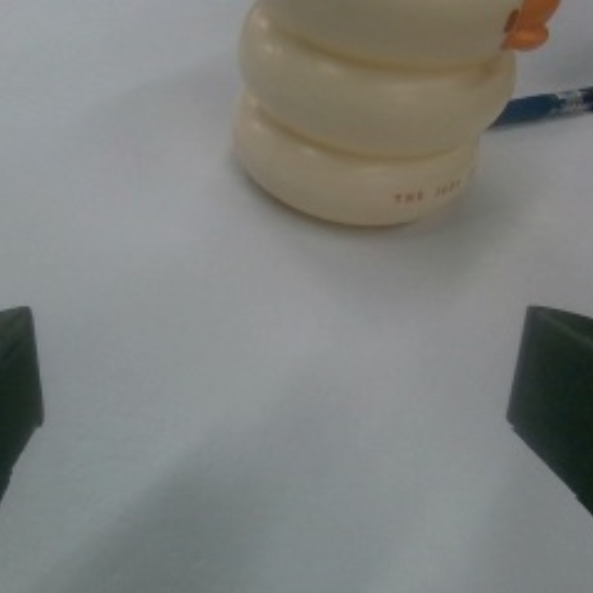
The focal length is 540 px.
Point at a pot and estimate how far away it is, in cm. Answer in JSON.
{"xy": [374, 105], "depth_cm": 17.1}
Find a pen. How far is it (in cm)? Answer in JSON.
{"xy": [576, 102], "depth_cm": 28.5}
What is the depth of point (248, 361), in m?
0.171
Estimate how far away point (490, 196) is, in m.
0.236
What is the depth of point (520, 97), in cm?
27.9
